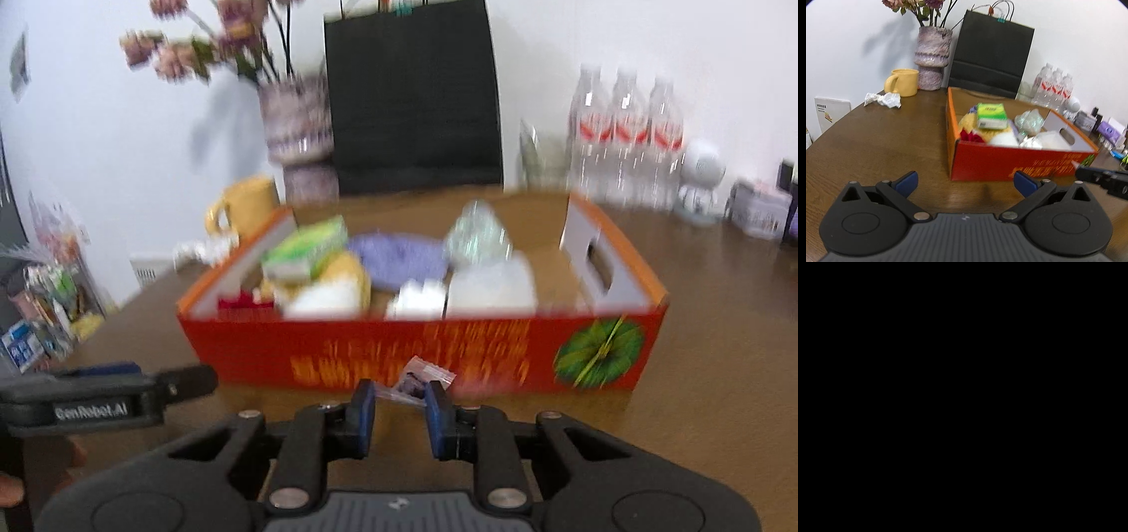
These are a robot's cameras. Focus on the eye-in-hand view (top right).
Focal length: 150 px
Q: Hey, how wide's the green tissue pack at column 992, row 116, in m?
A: approx. 0.051 m
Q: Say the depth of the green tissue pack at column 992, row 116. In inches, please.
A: approx. 9.5 in
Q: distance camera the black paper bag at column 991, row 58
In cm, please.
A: approx. 47.3 cm
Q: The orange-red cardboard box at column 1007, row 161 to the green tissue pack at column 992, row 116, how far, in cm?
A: approx. 8.2 cm
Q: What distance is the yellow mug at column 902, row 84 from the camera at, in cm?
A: approx. 42.0 cm
